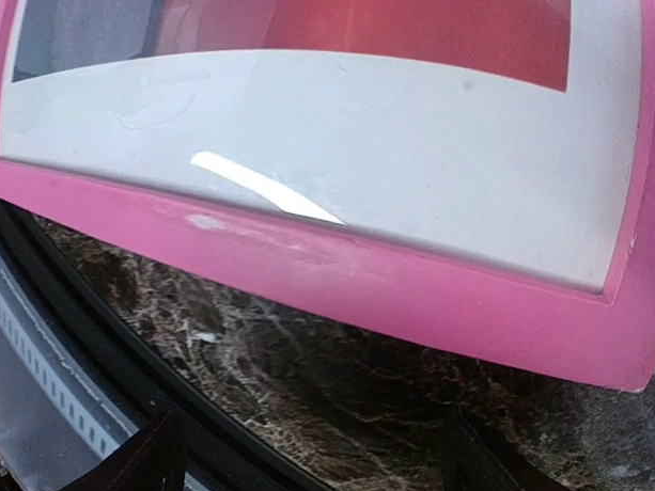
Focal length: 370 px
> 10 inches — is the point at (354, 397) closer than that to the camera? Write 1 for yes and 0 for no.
1
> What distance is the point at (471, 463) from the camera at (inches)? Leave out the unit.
2.9
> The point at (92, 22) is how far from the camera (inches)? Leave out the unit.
4.4
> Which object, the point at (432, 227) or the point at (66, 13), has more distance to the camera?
point at (66, 13)
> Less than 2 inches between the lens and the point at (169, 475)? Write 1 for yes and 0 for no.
0
